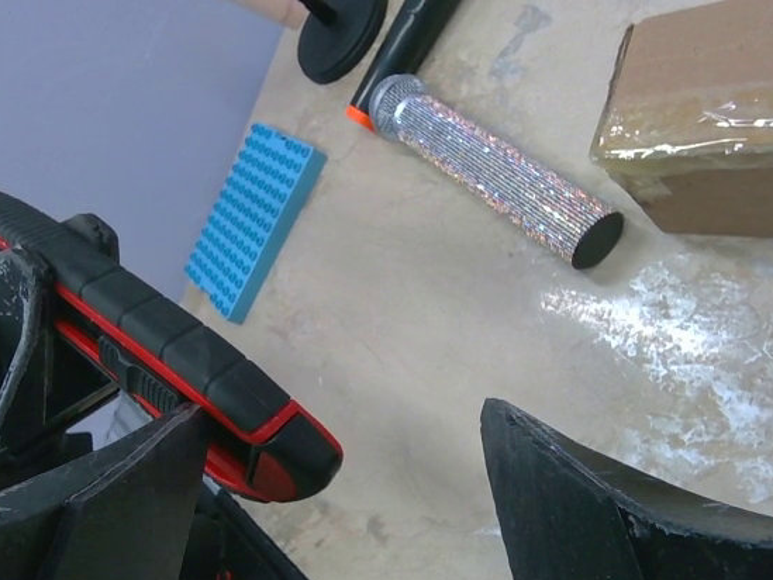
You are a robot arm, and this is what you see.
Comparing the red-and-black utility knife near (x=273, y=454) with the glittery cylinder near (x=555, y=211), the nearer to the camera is the red-and-black utility knife.
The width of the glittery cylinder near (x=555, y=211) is thirty-six millimetres.
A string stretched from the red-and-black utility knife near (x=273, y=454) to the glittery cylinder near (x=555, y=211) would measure two hundred forty-five millimetres.
